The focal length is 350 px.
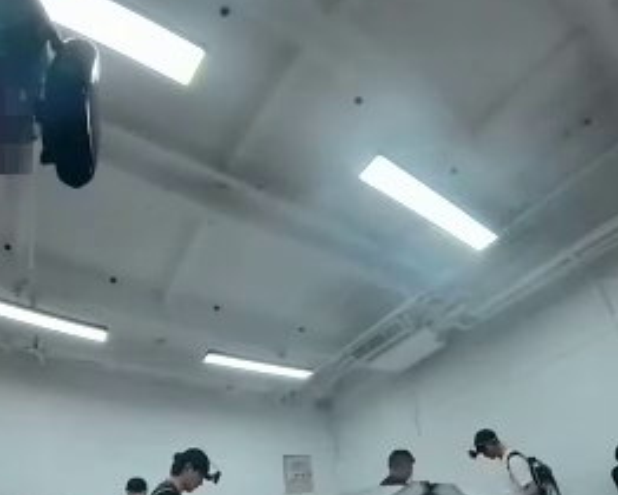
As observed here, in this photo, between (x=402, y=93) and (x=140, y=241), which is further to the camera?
(x=140, y=241)

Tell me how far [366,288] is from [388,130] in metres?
1.787

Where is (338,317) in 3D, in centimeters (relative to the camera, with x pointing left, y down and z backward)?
(-33.0, 82.3, -424.1)

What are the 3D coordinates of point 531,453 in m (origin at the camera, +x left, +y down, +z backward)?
(-1.982, 1.934, -2.499)

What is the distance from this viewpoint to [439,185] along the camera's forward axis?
10.163ft

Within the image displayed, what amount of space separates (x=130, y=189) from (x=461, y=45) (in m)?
2.708

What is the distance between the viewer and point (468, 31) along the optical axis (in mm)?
2210

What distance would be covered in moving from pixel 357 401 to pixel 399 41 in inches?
182.23

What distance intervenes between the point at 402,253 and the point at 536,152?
168.3 cm

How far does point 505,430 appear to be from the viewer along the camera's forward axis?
2.837 m

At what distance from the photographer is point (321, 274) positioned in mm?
3719

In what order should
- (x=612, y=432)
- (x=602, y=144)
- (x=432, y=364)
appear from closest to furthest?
(x=612, y=432) < (x=602, y=144) < (x=432, y=364)

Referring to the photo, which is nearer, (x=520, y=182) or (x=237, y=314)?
(x=520, y=182)

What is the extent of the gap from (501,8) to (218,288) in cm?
347.8

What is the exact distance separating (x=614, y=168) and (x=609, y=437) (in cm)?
259.8

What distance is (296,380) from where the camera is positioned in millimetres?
4744

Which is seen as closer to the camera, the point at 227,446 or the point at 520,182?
the point at 520,182

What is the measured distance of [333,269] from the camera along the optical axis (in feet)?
12.058

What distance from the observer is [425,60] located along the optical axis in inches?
93.81

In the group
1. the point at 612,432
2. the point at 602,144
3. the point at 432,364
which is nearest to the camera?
the point at 612,432

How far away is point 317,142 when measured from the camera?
283.2 cm

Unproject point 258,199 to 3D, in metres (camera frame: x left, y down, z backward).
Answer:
(0.409, -0.387, -3.009)

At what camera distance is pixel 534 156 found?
2.856 m
